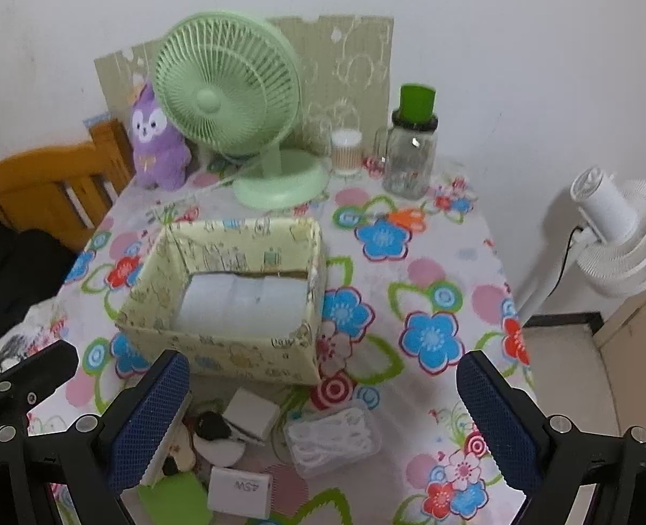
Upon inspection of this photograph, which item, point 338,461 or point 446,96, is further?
point 446,96

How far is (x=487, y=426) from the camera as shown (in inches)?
3.22

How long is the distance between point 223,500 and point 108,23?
0.781 meters

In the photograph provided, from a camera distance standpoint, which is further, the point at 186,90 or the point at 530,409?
the point at 186,90

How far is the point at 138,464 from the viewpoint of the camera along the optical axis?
67mm

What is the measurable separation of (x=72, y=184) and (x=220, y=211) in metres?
0.521

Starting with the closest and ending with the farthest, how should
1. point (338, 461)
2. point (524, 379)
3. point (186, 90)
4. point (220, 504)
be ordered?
point (220, 504)
point (338, 461)
point (524, 379)
point (186, 90)

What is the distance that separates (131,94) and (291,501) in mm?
745

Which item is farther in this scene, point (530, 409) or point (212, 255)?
point (212, 255)

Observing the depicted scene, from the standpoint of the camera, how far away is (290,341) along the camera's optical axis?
26.2 centimetres

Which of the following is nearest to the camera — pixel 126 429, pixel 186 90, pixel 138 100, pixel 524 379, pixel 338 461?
pixel 126 429

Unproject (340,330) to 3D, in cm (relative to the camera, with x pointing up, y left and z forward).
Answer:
(-8.0, -2.1, 38.0)

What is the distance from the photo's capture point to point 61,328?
0.383m

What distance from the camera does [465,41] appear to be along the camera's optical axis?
43.9 centimetres

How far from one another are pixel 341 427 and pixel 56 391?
15.20 inches

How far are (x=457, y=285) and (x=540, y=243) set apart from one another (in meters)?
0.565

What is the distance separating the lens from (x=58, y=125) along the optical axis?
0.570 m

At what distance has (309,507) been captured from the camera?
9.77 inches

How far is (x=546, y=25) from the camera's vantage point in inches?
14.67

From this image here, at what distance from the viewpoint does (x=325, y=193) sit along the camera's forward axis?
0.557 meters

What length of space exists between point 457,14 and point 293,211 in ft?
1.483

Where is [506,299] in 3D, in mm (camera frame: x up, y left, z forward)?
(-50, -248, 394)

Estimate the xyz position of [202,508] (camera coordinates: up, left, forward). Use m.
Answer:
(-0.240, 0.117, 0.238)
